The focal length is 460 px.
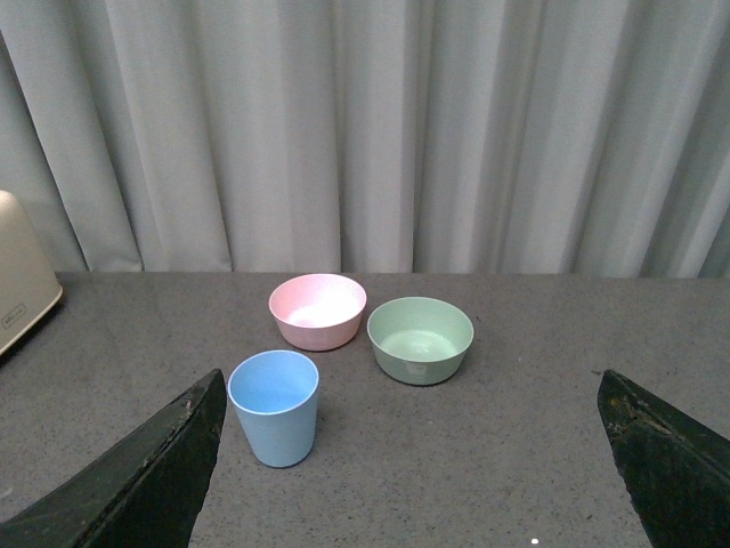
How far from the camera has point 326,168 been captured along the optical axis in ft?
2.097

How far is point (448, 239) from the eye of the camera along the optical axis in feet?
2.376

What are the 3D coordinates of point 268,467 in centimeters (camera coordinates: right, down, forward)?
(-8.8, 16.9, 40.7)

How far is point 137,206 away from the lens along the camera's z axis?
26.55 inches

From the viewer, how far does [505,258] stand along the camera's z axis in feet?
2.516

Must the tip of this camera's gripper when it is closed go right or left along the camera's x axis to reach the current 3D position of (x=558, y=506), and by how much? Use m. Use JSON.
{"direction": "right", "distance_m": 0.153}

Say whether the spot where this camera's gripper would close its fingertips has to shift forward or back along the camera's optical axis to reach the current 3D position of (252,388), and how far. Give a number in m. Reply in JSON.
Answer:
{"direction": "forward", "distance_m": 0.315}

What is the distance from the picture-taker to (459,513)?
37.0cm

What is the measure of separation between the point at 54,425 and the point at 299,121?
442 millimetres

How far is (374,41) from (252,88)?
0.165 m

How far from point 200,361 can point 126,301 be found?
7.59 inches

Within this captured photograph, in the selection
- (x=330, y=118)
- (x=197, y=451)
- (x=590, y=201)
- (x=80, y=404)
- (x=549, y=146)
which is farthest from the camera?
(x=590, y=201)

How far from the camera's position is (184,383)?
1.652ft

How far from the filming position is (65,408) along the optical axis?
18.55 inches

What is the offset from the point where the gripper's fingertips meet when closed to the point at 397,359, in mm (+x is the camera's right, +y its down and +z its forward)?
(25, 61, 376)

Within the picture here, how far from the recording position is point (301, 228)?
2.227 ft

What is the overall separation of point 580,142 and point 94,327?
69.8cm

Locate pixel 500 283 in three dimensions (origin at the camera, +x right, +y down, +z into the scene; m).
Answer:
(0.205, 0.006, 0.692)

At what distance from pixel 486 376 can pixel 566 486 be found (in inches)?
5.71

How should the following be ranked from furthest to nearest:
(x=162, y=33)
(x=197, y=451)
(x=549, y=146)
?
(x=549, y=146) → (x=162, y=33) → (x=197, y=451)

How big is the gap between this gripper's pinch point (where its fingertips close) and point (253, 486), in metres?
0.346

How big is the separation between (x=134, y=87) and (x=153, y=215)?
191 millimetres

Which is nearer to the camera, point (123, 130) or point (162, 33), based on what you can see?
point (162, 33)

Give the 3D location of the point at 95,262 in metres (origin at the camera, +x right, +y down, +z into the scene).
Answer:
(-0.427, -0.028, 0.711)

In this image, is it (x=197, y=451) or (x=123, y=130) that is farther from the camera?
(x=123, y=130)

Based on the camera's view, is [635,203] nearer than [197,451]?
No

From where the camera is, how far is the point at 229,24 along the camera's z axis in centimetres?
54.4
